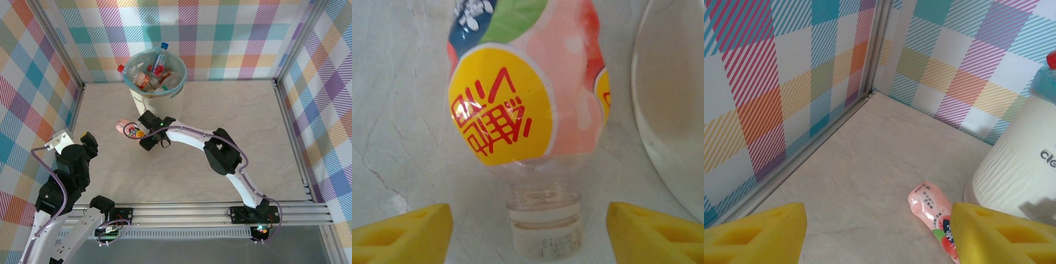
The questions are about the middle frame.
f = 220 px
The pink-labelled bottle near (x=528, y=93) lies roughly 2.1 in from the fingertips.
